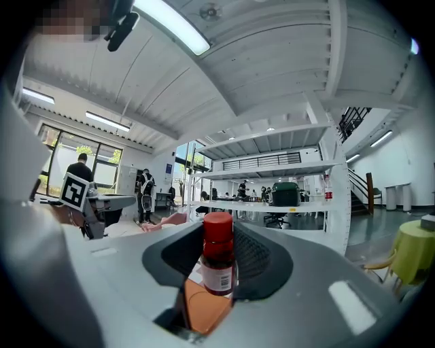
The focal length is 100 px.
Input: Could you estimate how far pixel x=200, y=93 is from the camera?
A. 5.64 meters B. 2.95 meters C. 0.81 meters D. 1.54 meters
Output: D. 1.54 meters
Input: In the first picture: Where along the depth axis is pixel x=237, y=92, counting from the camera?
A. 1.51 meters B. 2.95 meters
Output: A. 1.51 meters
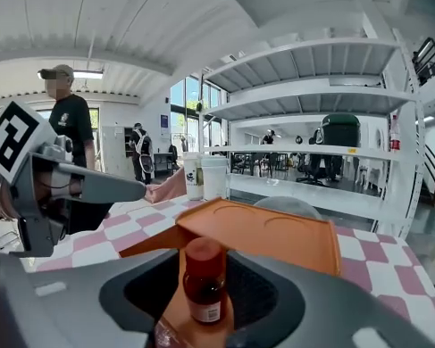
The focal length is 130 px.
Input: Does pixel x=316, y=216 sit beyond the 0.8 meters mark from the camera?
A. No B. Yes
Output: A. No
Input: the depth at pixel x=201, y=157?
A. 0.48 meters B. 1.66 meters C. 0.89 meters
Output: A. 0.48 meters
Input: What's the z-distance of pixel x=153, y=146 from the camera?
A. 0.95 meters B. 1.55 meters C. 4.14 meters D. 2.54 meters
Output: C. 4.14 meters
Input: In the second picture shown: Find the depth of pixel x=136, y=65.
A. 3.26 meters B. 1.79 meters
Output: B. 1.79 meters
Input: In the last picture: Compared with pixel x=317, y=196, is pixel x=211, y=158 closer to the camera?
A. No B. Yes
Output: B. Yes
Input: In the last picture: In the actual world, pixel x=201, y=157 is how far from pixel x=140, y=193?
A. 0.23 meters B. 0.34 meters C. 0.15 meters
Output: B. 0.34 meters
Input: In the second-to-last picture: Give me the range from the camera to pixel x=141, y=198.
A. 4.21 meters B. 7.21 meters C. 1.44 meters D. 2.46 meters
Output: D. 2.46 meters
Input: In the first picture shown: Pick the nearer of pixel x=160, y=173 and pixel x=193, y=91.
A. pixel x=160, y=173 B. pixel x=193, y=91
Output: B. pixel x=193, y=91
